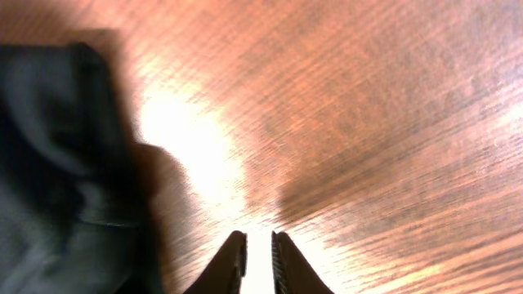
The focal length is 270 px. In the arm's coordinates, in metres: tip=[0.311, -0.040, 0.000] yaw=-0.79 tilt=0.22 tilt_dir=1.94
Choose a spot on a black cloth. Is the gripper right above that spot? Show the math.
Black cloth: at (77, 245)
Where the gripper would land: (264, 224)
Offset right in the picture ≈ -0.079 m
Offset up in the picture ≈ -0.015 m
Picture right, in the arm's axes = (cos(yaw), sin(yaw)) = (cos(-0.79), sin(-0.79)) = (0.704, -0.710)
Picture up, in the arm's axes = (-sin(yaw), cos(yaw)) = (0.710, 0.704)
Move = offset right × picture right + offset up × picture up = -0.079 × (0.704, -0.710) + (-0.015) × (0.710, 0.704) = (-0.066, 0.046) m
New position = tip + move = (0.311, -0.040) + (-0.066, 0.046) = (0.245, 0.006) m
Distance to move = √((-0.066)² + 0.046²) = 0.080 m
Lined up (within 0.02 m)? 0.080 ≥ 0.02, so no
